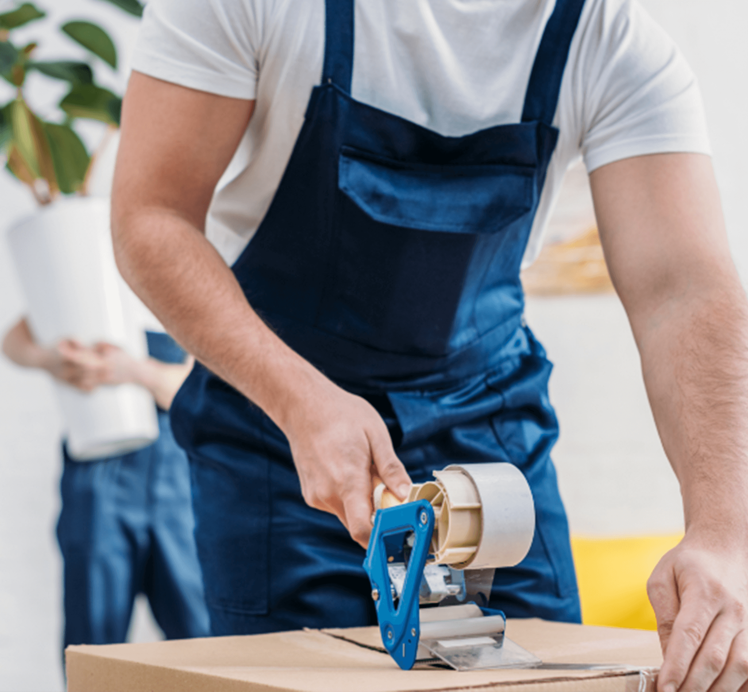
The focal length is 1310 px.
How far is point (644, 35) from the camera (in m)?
1.76
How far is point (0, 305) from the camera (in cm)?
388.0
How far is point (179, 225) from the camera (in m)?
1.57
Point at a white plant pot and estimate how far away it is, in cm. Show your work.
Pixel: (84, 316)
Edge pixels: (53, 204), (120, 453)
Apparent size = sqrt((120 - 53)^2 + (453 - 204)^2) = 258 px
Real size: about 57.2 cm
Distance = focal length * real size / apparent size = 1310 * 57.2 / 258 = 290.4 cm
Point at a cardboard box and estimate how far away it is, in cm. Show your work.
Pixel: (361, 664)
Edge pixels: (69, 669), (657, 660)
Apparent size = sqrt((657 - 69)^2 + (669 - 660)^2) = 588 px
Real size: about 57.7 cm
Distance = focal length * real size / apparent size = 1310 * 57.7 / 588 = 128.5 cm
